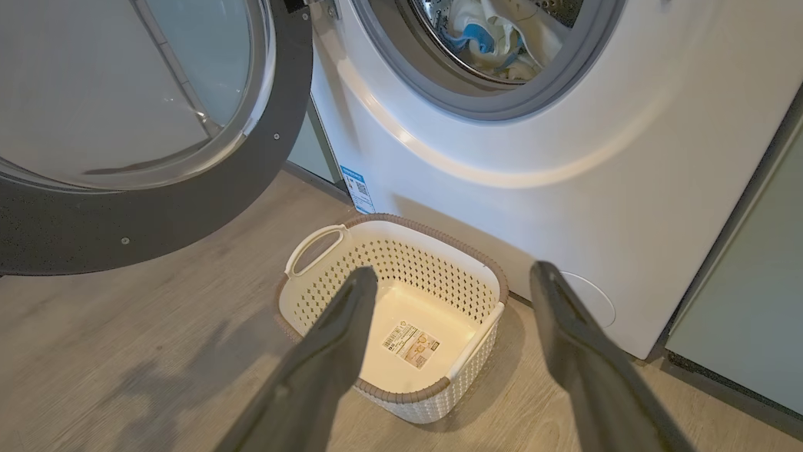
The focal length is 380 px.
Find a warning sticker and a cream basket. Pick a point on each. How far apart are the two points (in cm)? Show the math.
Warning sticker: pixel (413, 345), depth ≈ 58.3 cm
Cream basket: pixel (440, 305), depth ≈ 62.5 cm
Difference across the image ≈ 6.7 cm
Depth difference = 62.5 − 58.3 = 4.2 cm
Distance = √(difference across the image² + depth difference²) = √(6.7² + 4.2²) = 7.9 cm
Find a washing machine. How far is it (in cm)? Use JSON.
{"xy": [211, 67], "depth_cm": 41.8}
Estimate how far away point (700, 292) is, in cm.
37.6
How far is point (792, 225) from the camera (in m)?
0.28
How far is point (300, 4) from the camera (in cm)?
44.9
